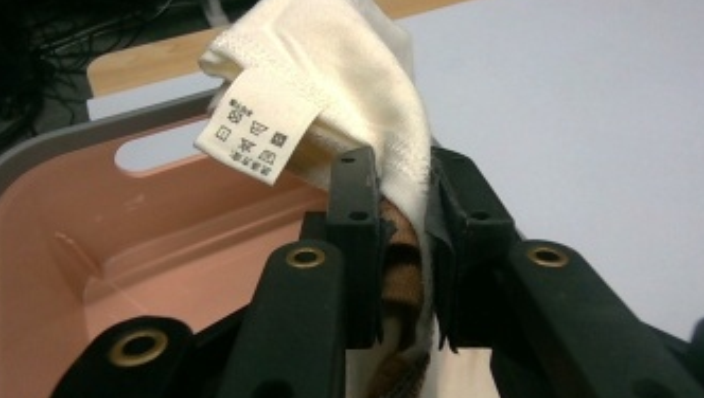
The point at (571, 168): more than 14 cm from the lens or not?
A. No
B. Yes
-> B
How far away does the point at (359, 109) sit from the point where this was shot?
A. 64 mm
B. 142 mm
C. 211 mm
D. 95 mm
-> D
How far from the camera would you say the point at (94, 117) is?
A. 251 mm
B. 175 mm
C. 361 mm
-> C
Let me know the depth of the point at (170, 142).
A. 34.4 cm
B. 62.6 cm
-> A
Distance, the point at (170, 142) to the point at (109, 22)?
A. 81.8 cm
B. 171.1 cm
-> B
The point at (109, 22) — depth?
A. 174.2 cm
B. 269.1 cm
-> A
